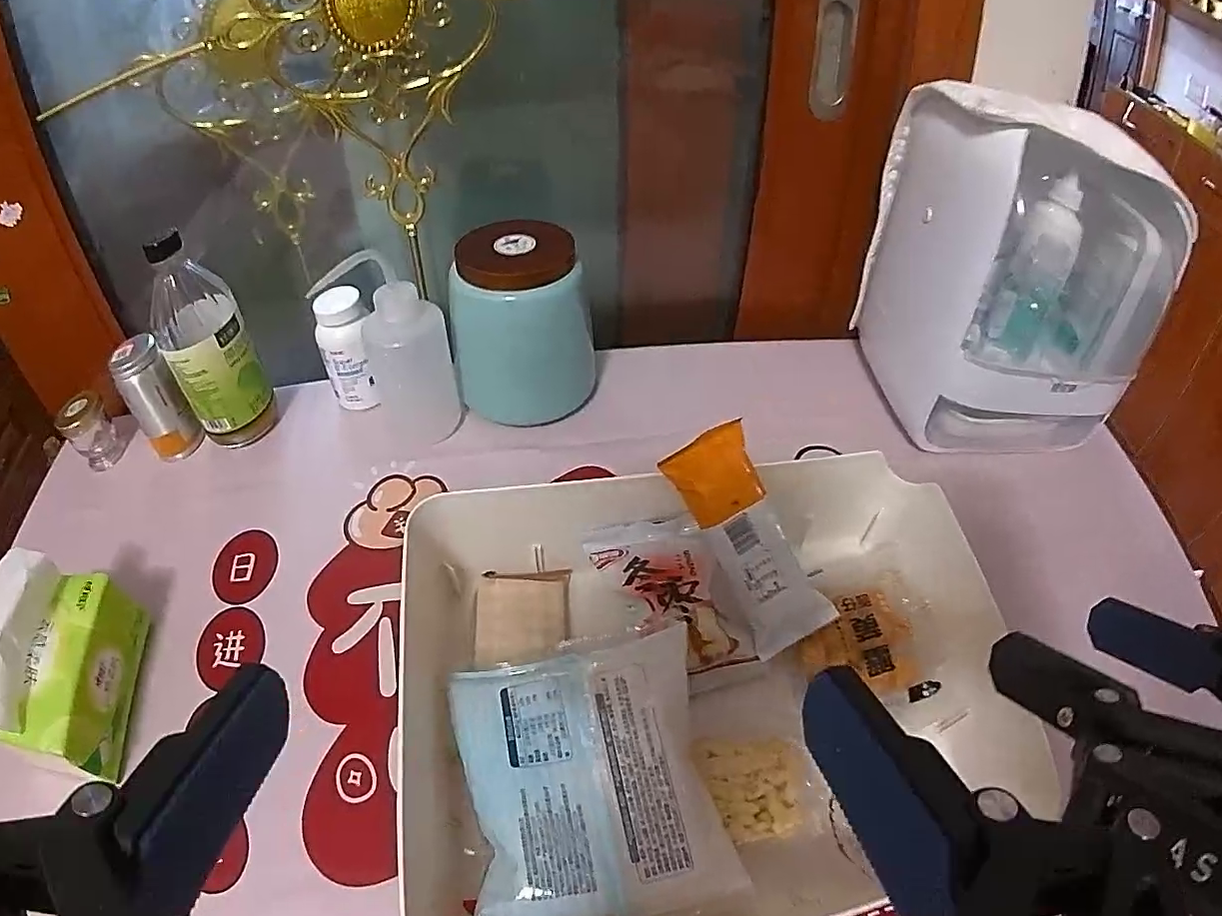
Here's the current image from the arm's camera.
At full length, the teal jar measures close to 161 millimetres.
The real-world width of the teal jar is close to 100 millimetres.
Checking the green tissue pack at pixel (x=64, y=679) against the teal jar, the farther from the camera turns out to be the teal jar.
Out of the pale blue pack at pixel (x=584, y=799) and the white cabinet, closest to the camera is the pale blue pack.
